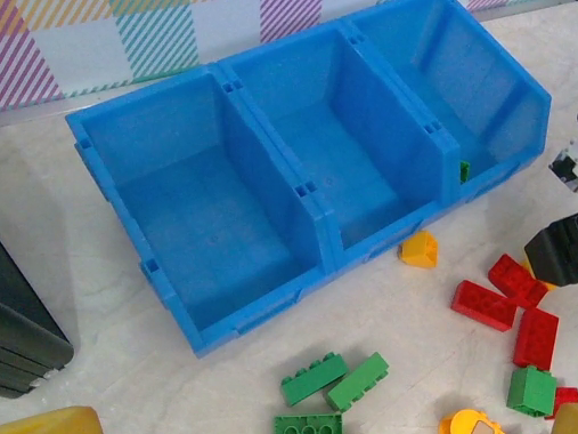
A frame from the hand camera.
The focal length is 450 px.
### If I'm looking into the lens and want the long green brick at pixel [299, 386] moved next to the small red lego at pixel [535, 343], do I move it to my left or right?
Left

### To grab the long green brick at pixel [299, 386] from the side while staying clear of the small red lego at pixel [535, 343], approach from its right or left side, camera's view?
Left

